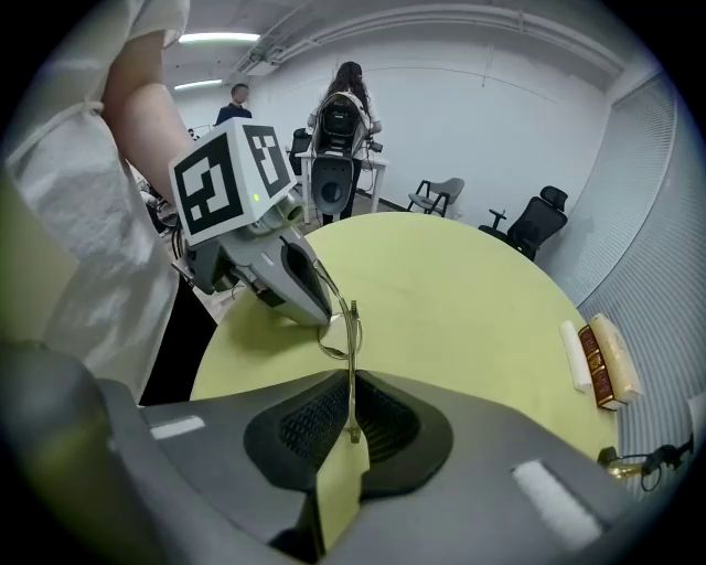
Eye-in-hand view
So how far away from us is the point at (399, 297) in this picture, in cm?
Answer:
around 24.4 cm
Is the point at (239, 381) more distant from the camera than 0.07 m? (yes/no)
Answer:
yes
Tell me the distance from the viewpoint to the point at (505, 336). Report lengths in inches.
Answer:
around 8.3 in
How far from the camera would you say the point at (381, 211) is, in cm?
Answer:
around 234.2 cm
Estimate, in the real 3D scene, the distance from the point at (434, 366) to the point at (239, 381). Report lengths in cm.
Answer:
around 21.4 cm
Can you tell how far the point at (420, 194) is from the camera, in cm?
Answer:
around 202.2 cm
